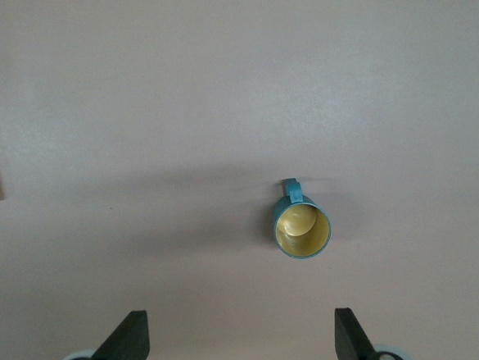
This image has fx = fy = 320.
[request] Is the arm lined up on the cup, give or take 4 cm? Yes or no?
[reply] No.
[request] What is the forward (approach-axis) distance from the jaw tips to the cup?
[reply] 37.0 cm.
